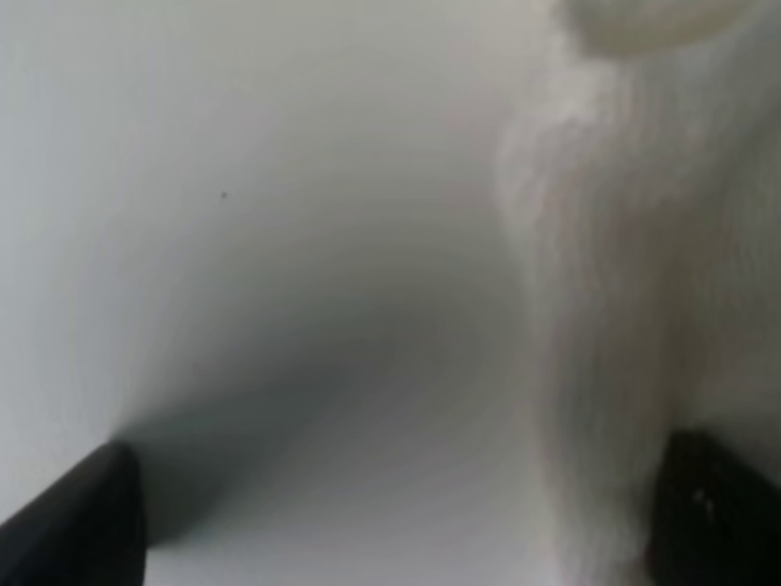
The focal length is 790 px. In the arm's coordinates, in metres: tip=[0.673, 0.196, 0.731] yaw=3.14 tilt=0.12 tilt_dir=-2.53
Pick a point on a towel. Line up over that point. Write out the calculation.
Towel: pixel (624, 298)
Going straight down, the gripper lands at: (391, 469)
Gap right in the image: about 0.033 m
Gap up in the image: about 0.029 m
Image right, in the arm's axes = (cos(yaw), sin(yaw)) = (cos(3.14), sin(3.14)) = (-1.000, 0.002)
Image up, in the arm's axes = (-sin(yaw), cos(yaw)) = (-0.002, -1.000)
Move = gap right * image right + gap up * image up = 0.033 * (-1.000, 0.002) + 0.029 * (-0.002, -1.000) = (-0.033, -0.029) m
Target = tip + move = (0.673, 0.196) + (-0.033, -0.029) = (0.640, 0.167) m
Length of the move = sqrt((-0.033)^2 + (-0.029)^2) = 0.044 m
Already lined up (within 0.02 m)? 0.044 >= 0.02, so no
